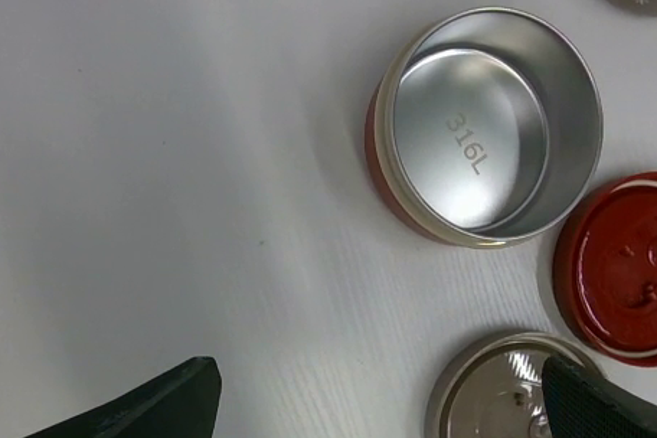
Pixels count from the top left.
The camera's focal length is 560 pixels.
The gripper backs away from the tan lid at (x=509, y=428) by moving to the left.
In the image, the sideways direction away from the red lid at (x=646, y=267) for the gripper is left.
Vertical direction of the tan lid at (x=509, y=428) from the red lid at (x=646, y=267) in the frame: down
